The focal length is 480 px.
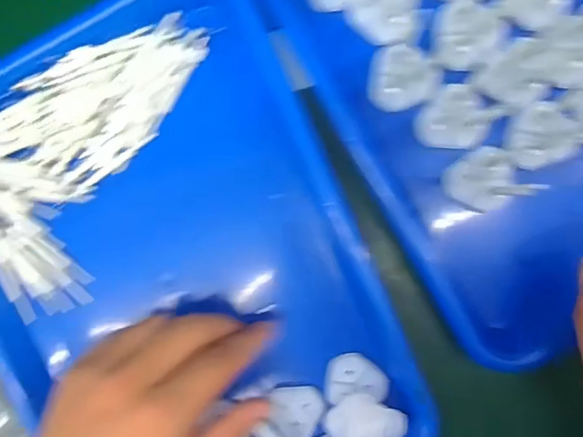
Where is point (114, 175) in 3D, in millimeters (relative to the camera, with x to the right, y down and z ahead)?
(-118, -27, 314)

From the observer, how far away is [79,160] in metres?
0.308

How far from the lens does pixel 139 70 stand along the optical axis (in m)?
0.307

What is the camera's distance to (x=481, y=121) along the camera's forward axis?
30.0cm

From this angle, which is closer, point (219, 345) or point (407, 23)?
point (219, 345)

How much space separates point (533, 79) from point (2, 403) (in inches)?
15.22

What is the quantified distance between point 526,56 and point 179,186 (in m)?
0.220

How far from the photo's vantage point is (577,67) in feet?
0.968

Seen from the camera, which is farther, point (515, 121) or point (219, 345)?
point (515, 121)

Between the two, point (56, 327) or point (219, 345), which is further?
point (56, 327)

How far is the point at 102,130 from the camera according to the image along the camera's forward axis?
1.012ft

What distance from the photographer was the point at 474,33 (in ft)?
0.979

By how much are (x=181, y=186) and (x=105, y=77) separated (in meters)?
0.081

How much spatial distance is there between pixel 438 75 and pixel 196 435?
9.68 inches

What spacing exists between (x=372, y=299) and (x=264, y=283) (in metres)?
0.074

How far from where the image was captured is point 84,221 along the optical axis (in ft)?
1.031

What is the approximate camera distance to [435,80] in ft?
0.984

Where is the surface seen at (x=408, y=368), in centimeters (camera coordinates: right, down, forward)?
(7.2, 9.5, 29.8)

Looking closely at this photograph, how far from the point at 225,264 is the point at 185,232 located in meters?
0.036

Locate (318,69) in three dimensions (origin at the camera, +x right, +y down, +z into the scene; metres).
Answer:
(0.014, -0.086, 0.297)

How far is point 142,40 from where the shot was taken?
1.014 ft
